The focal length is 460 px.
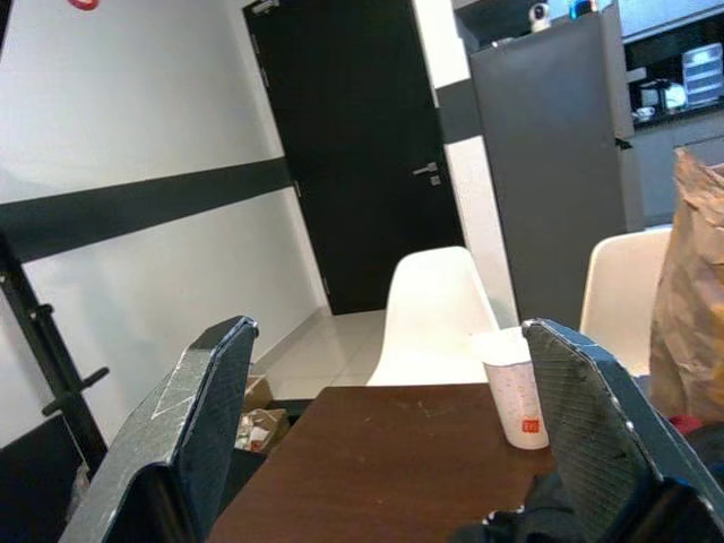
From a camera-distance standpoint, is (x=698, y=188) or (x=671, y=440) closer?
(x=671, y=440)

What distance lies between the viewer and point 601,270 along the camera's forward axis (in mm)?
1020

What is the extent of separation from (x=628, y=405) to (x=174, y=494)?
7.2 cm

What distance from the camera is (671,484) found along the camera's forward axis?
0.212 ft

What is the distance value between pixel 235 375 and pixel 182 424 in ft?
0.077

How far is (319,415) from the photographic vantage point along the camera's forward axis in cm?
80.2

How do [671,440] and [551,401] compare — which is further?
[551,401]

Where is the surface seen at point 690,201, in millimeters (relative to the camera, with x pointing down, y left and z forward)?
(-56, -269, 380)

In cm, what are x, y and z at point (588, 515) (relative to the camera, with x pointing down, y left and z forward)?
(4.3, -3.9, 8.0)

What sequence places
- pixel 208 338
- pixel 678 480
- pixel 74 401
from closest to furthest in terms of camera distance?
pixel 678 480 → pixel 208 338 → pixel 74 401

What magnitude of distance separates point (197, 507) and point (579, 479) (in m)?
0.067

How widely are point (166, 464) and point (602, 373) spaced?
0.072 metres

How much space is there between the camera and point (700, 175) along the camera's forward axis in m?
0.381

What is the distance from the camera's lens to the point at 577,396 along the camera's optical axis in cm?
8.7

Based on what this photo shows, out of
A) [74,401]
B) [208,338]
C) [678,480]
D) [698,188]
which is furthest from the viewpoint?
[74,401]

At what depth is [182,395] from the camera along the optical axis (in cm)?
7.7

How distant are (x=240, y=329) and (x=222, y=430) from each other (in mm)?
24

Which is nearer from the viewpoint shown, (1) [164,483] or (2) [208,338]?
(1) [164,483]

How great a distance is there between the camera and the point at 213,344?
0.295ft

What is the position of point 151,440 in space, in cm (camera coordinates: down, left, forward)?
(2.6, 3.2, 6.9)

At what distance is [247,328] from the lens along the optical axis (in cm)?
10.3

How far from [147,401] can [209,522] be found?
23 millimetres

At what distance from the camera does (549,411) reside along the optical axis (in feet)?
0.326
